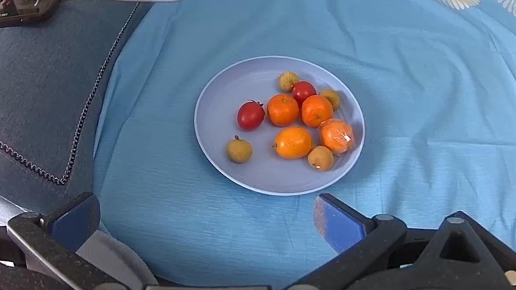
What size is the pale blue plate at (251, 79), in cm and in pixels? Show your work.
Real size: about 19.4 cm
Edges: (194, 125), (364, 125)
Apparent size = 364 - 194 = 170 px
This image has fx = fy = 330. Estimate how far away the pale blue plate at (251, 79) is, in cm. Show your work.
Depth = focal length * real size / apparent size = 330 * 19.4 / 170 = 37.7 cm
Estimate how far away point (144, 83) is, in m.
0.447
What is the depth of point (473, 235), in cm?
7.0
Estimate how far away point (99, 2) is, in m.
0.398
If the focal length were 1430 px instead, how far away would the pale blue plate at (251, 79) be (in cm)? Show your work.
Depth = focal length * real size / apparent size = 1430 * 19.4 / 170 = 163.2 cm
